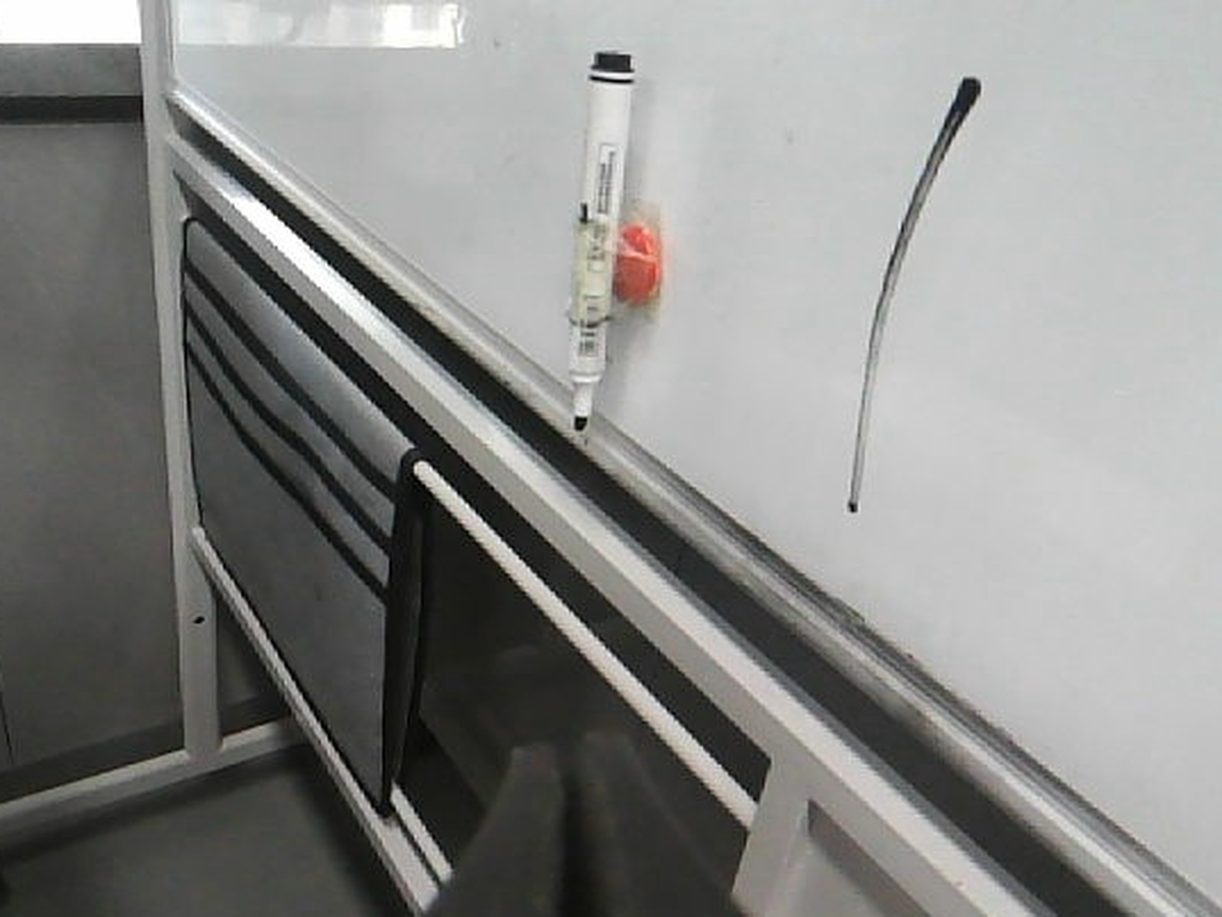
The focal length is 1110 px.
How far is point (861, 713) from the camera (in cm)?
37.5
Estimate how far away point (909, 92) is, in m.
0.306
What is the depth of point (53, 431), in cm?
105.8
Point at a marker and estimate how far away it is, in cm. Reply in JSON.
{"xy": [611, 73], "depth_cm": 37.8}
